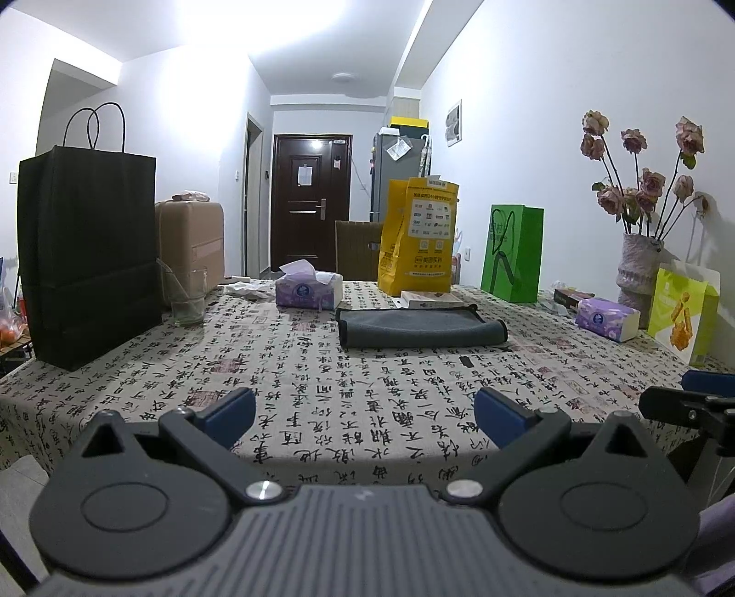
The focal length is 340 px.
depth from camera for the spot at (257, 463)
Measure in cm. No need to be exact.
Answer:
It's about 27 cm away.
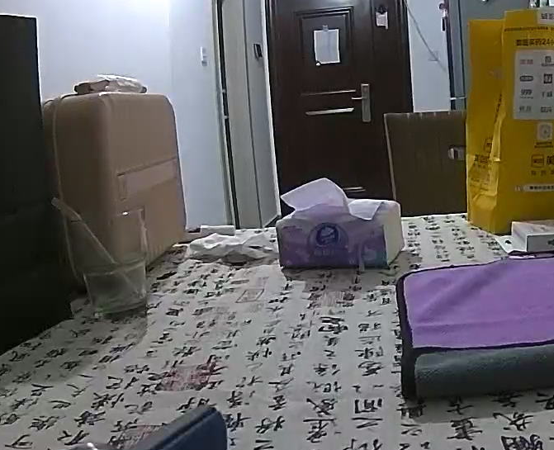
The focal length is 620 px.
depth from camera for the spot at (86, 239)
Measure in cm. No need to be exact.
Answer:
It's about 63 cm away.
